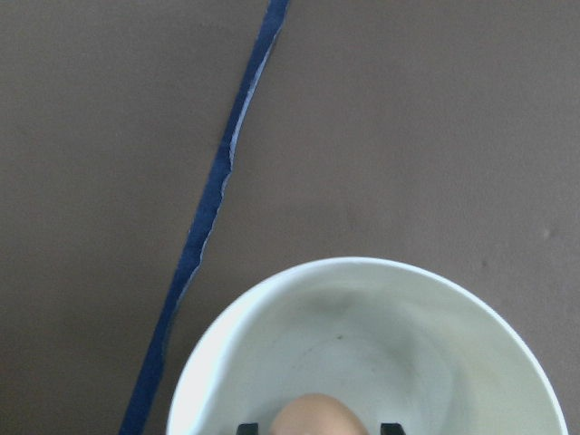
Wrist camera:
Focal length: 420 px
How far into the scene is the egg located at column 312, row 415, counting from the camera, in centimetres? It's 16.3 centimetres away.
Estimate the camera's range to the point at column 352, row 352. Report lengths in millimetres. The camera is 174 millimetres from the point at column 352, row 352.
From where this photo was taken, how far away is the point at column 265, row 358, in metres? 0.174 metres, roughly.
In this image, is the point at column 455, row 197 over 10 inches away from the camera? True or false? false
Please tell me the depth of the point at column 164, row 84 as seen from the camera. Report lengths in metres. I'd estimate 0.205 metres.
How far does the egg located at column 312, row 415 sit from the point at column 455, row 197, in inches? The distance is about 4.2 inches.
